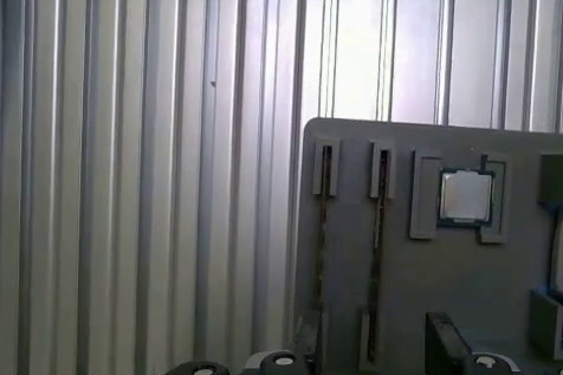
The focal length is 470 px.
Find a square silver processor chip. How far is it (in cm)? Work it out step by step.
Location: (465, 189)
Edge pixels: (465, 170), (465, 224)
Size in the image = 224 - 170 = 54 px
Actual size ~ 3.4 cm
Depth = focal length * actual size / size in the image = 470 * 3.4 / 54 = 29.6 cm
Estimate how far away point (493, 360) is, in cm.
11.1
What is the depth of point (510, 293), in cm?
31.4
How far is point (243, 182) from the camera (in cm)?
31.5
